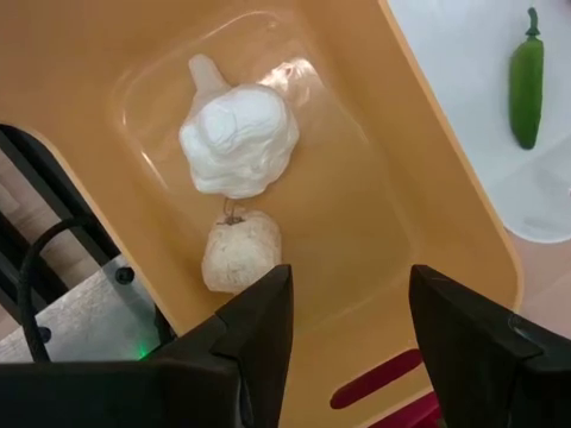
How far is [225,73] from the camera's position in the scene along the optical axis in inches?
8.20

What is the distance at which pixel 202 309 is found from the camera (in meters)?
0.203

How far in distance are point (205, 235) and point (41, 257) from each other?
9.5 cm

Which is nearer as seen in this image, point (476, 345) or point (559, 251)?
point (476, 345)

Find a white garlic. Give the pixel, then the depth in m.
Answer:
[239, 137], 0.164 m

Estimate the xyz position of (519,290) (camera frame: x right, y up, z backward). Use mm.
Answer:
(92, -30, -143)

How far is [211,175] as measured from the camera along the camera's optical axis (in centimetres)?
17.7

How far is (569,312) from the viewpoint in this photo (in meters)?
0.224

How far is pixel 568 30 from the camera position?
0.200 metres

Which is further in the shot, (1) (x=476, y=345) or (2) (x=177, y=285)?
(2) (x=177, y=285)

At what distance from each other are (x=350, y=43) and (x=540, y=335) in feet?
0.484

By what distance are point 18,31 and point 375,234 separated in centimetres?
18.2

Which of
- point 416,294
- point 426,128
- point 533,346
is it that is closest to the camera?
point 533,346

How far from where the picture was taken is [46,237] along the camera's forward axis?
186 millimetres

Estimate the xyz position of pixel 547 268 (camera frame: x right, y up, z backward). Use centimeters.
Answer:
(16.0, -3.3, -22.1)

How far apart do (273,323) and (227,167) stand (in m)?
0.108

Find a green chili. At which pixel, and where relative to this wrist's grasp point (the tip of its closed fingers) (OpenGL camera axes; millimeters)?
(526, 76), offset (108, 93, -85)

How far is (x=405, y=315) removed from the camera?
0.623 ft

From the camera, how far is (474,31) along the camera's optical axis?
0.201m
